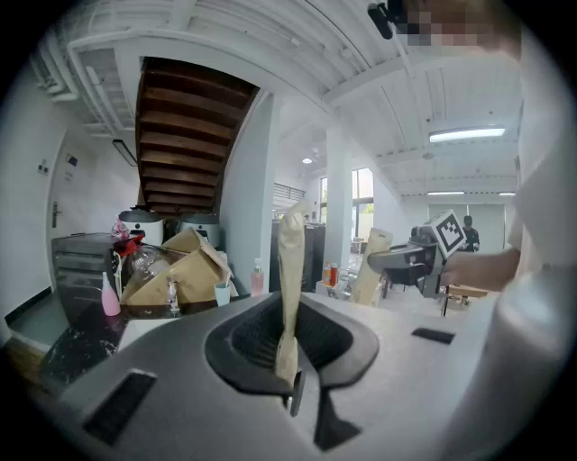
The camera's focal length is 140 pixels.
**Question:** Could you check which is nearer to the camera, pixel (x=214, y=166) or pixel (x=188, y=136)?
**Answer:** Pixel (x=188, y=136) is the nearer one.

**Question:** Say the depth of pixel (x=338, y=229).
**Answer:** The camera is 4.8 feet from pixel (x=338, y=229).

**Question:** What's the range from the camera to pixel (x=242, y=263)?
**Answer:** Estimated at 4.6 feet.

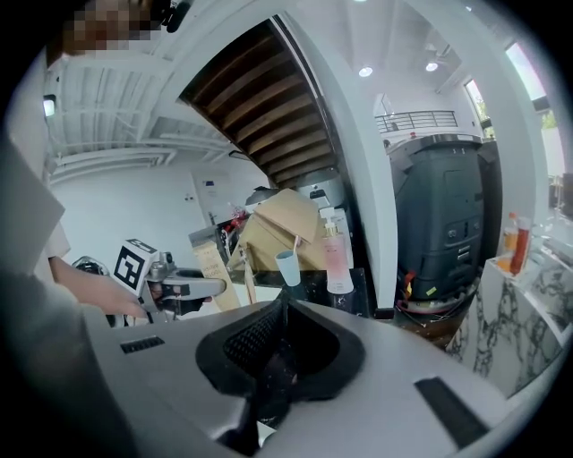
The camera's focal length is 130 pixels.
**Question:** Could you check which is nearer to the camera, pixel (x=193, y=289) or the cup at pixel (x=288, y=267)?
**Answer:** Pixel (x=193, y=289) is the nearer one.

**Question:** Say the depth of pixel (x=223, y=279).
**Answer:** The camera is 0.7 feet from pixel (x=223, y=279).

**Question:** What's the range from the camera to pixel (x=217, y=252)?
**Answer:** Estimated at 0.7 feet.

